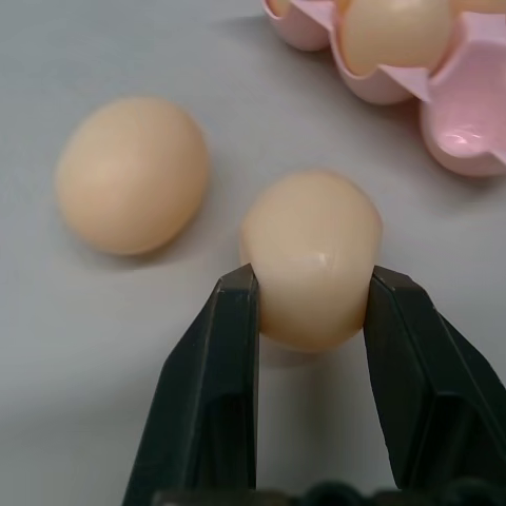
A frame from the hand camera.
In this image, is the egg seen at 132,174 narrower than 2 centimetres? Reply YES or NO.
NO

